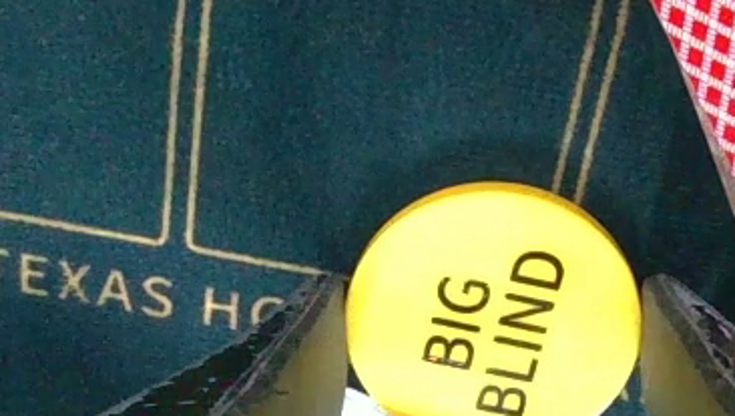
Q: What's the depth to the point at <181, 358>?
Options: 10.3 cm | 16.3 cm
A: 16.3 cm
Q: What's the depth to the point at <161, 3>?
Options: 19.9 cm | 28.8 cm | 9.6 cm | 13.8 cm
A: 13.8 cm
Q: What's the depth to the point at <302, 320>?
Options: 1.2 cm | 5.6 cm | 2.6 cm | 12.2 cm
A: 12.2 cm
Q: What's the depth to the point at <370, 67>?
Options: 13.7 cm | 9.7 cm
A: 13.7 cm
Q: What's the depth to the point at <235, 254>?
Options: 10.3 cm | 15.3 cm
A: 15.3 cm
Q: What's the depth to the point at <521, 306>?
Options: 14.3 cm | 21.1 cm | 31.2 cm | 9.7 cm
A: 14.3 cm
